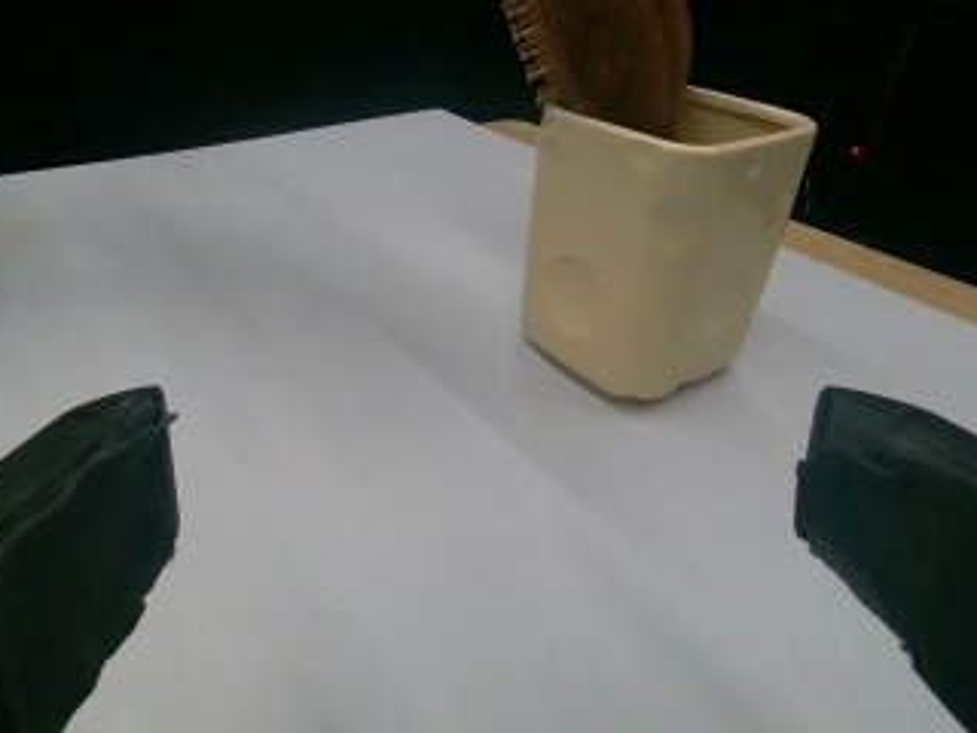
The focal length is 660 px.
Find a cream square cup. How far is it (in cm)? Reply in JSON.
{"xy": [657, 212], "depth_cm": 22.6}
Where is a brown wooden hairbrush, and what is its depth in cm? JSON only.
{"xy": [602, 50], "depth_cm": 24.0}
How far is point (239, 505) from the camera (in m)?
0.231
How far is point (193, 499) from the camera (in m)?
0.232
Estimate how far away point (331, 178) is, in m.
0.489
